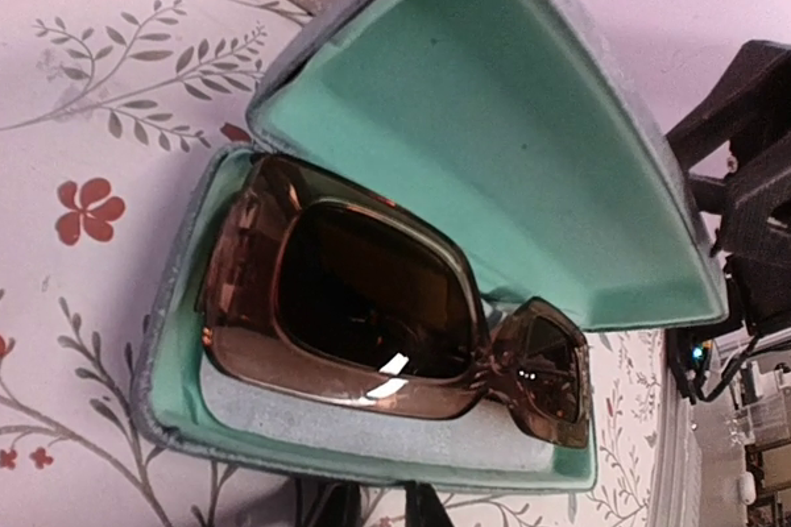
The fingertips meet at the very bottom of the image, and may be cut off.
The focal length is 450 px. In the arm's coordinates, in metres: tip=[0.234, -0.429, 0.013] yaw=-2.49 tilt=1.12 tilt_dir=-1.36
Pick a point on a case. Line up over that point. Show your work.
Case: pixel (458, 88)
Going straight down, the gripper lands at: (383, 501)
Gap right in the picture ~ -0.021 m, ignoring height (the point only appears right of the landing spot because of the viewpoint)
Gap up in the picture ~ 0.075 m
Picture right, in the arm's axes = (cos(yaw), sin(yaw)) = (cos(-2.49), sin(-2.49)) = (-0.795, -0.606)
Picture up, in the arm's axes = (-sin(yaw), cos(yaw)) = (0.606, -0.795)
Move = gap right * picture right + gap up * picture up = -0.021 * (-0.795, -0.606) + 0.075 * (0.606, -0.795) = (0.062, -0.047) m
Target = tip + move = (0.234, -0.429) + (0.062, -0.047) = (0.296, -0.476) m
Length of the move = sqrt(0.062**2 + (-0.047)**2) = 0.078 m
Lined up to begin with (within 0.02 m)? 0.078 >= 0.02, so no
